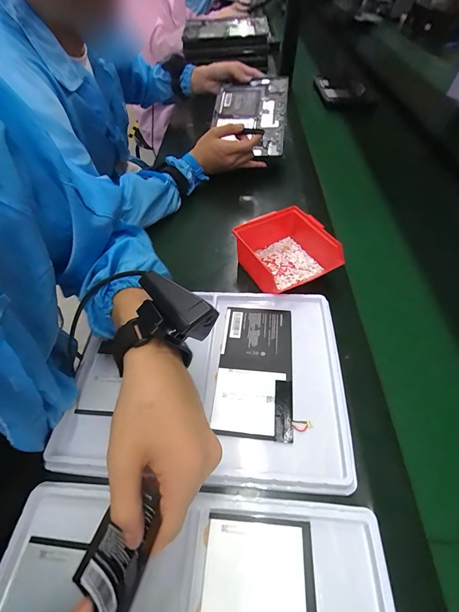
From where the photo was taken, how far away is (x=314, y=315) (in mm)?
413

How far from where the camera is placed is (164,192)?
0.576m

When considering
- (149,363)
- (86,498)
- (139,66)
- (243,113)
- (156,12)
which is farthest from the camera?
(156,12)

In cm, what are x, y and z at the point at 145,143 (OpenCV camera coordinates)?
(-39.6, -76.9, 141.1)

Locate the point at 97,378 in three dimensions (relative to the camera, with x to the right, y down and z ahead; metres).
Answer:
(-0.166, 0.091, 0.373)

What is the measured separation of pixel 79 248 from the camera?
297mm

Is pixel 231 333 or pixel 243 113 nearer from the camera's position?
pixel 231 333

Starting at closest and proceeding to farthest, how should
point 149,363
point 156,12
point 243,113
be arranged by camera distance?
point 149,363
point 243,113
point 156,12

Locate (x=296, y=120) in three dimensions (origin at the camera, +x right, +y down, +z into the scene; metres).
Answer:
(0.187, -0.521, 0.836)

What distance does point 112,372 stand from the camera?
1.239 ft

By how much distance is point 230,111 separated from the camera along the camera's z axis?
2.323 ft

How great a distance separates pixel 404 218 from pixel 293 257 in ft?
2.096

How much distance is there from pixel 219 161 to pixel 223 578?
0.650 meters

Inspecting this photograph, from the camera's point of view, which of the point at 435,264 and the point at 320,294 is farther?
the point at 435,264

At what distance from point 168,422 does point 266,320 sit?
232mm

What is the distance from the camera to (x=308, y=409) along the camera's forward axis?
0.334 metres

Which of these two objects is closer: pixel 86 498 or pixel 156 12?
pixel 86 498

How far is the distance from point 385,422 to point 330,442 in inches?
3.51

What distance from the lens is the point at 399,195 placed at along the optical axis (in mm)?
933

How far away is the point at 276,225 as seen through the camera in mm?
542

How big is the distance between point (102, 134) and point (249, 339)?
0.579 meters

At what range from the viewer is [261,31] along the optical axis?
3.038 feet

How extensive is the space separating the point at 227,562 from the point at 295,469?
0.391 feet
